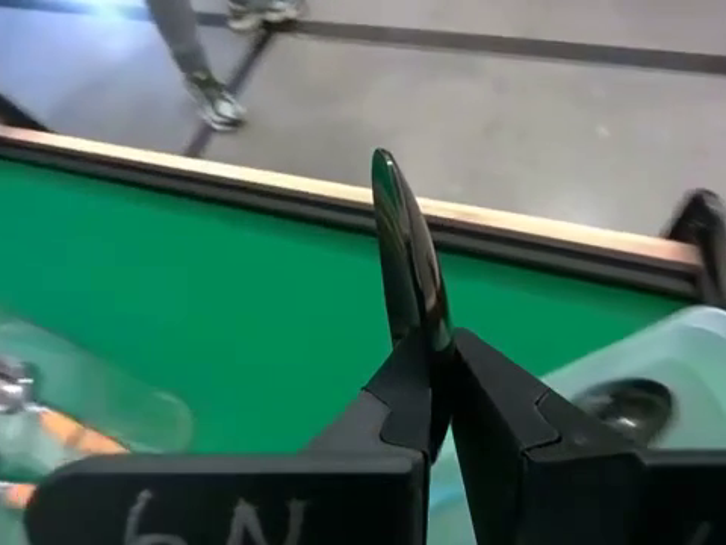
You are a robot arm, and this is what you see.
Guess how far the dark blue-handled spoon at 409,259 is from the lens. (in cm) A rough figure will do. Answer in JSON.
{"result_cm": 9}
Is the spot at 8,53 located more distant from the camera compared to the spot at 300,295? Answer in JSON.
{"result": true}
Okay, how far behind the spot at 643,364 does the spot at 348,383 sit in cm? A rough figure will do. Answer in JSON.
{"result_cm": 8}
